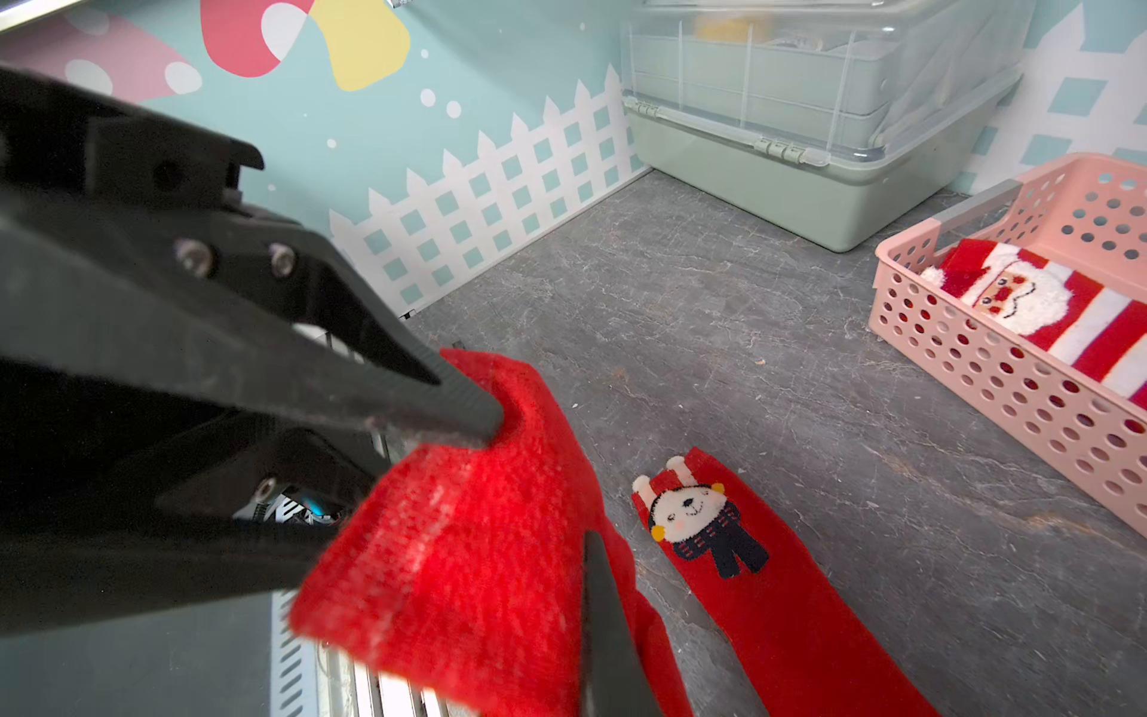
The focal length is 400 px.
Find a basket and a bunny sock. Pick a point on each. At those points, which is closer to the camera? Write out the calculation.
Basket: pixel (992, 397), depth ~ 30.2 cm
Bunny sock: pixel (775, 608), depth ~ 27.1 cm
Comparison: 27.1 < 30.2
Closer to the camera: bunny sock
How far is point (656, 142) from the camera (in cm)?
64.8
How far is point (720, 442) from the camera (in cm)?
36.2
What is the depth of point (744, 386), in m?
0.389
